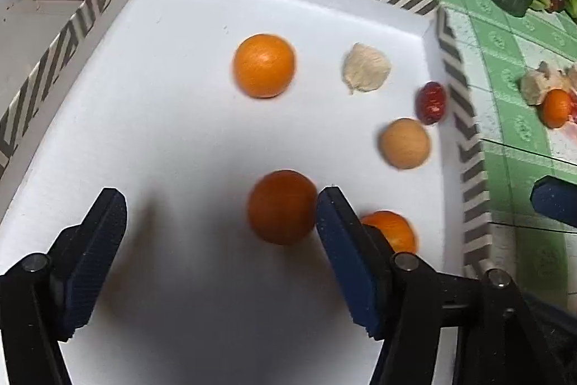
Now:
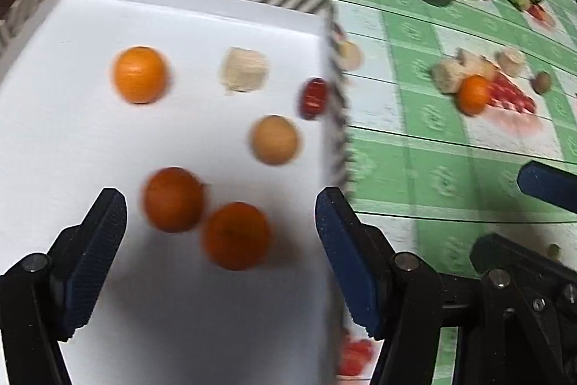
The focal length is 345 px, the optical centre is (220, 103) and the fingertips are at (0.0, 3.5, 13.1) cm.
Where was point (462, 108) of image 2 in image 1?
[545, 120]
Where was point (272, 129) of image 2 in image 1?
[406, 132]
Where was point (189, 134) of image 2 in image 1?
[315, 134]
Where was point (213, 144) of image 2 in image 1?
[340, 145]
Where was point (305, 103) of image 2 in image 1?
[426, 107]
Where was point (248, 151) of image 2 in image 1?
[377, 154]
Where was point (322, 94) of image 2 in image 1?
[441, 98]
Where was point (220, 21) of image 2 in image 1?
[329, 14]
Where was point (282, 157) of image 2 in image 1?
[414, 162]
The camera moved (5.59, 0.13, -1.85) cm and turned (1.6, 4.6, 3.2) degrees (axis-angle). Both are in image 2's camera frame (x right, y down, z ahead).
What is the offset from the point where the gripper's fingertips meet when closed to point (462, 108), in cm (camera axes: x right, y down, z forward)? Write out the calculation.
In image 1: (545, 120)
Lens distortion: too large to triangulate
Estimated depth ≈ 21.5 cm
Right of the camera ≈ 18.5 cm
Down from the camera ≈ 0.4 cm
From the fingertips = (right, down, depth) - fingertips = (18.5, 0.4, 21.5) - (0.0, 3.5, 13.1) = (18.5, -3.1, 8.4) cm
Would the fingertips close on that exact spot? no
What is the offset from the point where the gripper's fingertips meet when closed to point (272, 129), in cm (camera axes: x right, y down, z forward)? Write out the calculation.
In image 1: (406, 132)
Lens distortion: too large to triangulate
Estimated depth ≈ 17.9 cm
Right of the camera = (x - centre x) · depth / focal length = (272 - 220) · 17.9 / 345 = 2.7 cm
Down from the camera = (y - centre y) · depth / focal length = (129 - 103) · 17.9 / 345 = 1.3 cm
From the fingertips = (right, down, depth) - fingertips = (2.7, 1.3, 17.9) - (0.0, 3.5, 13.1) = (2.7, -2.2, 4.8) cm
Would the fingertips close on that exact spot? no
